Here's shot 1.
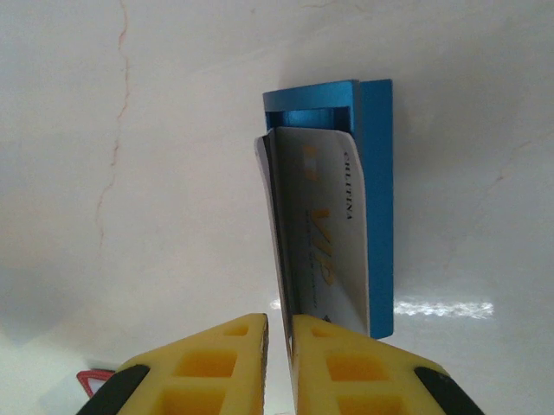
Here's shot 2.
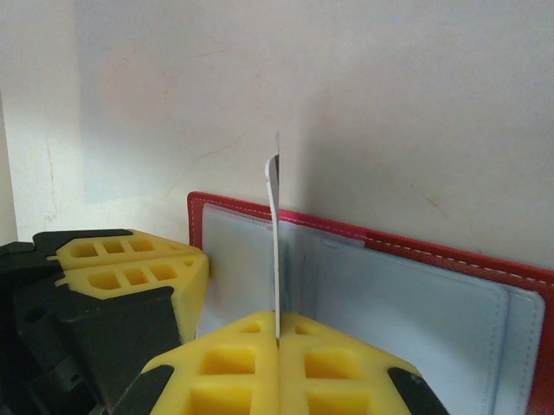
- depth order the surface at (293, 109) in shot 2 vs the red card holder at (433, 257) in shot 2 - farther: The surface at (293, 109) in shot 2
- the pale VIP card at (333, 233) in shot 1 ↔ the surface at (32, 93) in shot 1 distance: 21.4 cm
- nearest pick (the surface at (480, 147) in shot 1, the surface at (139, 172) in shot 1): The surface at (480, 147) in shot 1
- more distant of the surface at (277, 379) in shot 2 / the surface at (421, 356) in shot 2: The surface at (421, 356) in shot 2
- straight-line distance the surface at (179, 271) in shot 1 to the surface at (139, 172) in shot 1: 6.0 cm
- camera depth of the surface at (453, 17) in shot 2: 8.8 cm
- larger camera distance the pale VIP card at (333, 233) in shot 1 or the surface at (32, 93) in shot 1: The surface at (32, 93) in shot 1
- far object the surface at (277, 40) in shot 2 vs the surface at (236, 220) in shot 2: The surface at (236, 220) in shot 2
